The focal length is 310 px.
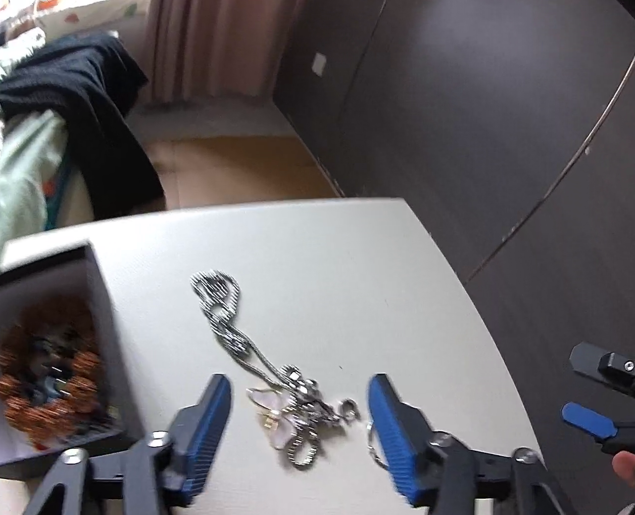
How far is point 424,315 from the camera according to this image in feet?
0.834

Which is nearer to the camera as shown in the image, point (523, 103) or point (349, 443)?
point (349, 443)

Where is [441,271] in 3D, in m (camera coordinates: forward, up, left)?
(0.297, -0.012, -0.128)

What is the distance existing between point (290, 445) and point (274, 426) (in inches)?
0.61

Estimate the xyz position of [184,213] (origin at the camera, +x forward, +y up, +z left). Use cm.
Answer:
(25.2, 4.2, 11.7)

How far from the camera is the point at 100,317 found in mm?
124

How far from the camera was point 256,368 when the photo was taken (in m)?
0.183

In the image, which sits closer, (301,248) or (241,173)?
(301,248)

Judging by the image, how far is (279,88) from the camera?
4.621ft

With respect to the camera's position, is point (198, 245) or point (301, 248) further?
point (301, 248)

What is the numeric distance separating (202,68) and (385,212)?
135.5cm

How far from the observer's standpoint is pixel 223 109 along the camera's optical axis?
4.384 ft

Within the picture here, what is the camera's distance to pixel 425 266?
0.966ft

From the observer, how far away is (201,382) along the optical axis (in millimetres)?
167

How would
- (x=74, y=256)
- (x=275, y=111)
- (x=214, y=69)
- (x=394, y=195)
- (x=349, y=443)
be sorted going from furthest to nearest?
1. (x=275, y=111)
2. (x=214, y=69)
3. (x=394, y=195)
4. (x=349, y=443)
5. (x=74, y=256)

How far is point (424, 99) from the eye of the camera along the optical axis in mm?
687

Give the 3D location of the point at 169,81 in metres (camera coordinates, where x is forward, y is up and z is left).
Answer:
(1.122, 0.847, 0.657)

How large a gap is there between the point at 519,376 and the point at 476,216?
1.200 feet

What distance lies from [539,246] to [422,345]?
17.43 inches

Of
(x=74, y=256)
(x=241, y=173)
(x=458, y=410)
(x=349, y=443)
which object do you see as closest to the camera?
(x=74, y=256)

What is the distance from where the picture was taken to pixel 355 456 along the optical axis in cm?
16.2

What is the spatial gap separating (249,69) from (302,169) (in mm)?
669

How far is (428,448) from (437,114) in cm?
77.6
